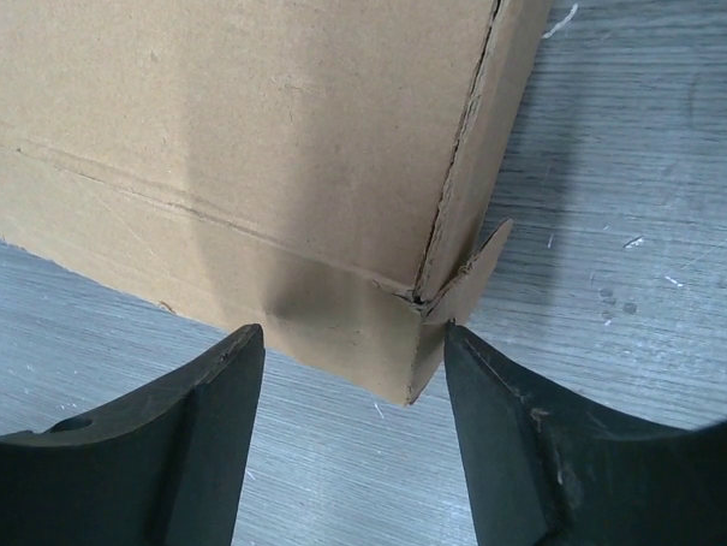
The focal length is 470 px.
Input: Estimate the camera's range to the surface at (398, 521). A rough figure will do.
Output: 224 mm
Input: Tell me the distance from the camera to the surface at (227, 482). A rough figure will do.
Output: 107 mm
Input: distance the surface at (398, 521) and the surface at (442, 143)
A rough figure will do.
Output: 189 mm
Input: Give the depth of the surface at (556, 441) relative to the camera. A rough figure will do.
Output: 63 mm
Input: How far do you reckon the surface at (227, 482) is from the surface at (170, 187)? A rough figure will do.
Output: 84 mm
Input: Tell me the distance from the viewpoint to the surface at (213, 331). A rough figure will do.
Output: 233 mm
